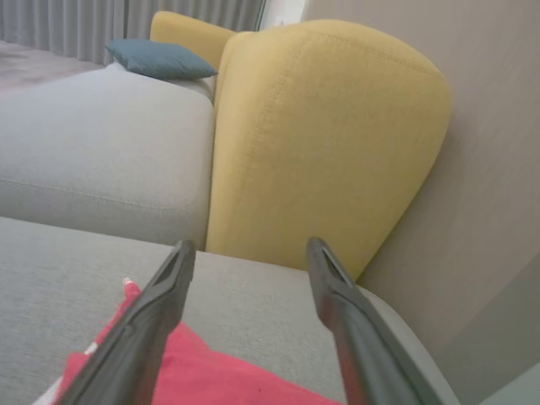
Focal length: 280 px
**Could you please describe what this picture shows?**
A gripper's two dark fingers reach over a grey sofa with a yellow back, with a red cloth lying on the seat and a blue-grey pillow farther back.

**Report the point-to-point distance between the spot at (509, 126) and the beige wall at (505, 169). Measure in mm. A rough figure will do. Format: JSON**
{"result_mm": 58}

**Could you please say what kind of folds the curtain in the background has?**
Vertical folds

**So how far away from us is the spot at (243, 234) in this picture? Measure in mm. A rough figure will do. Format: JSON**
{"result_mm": 455}

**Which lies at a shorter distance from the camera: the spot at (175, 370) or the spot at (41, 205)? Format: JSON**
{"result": "spot at (175, 370)"}

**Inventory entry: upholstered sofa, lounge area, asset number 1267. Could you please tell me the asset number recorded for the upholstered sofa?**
1267

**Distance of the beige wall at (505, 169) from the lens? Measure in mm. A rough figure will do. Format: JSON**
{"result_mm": 374}

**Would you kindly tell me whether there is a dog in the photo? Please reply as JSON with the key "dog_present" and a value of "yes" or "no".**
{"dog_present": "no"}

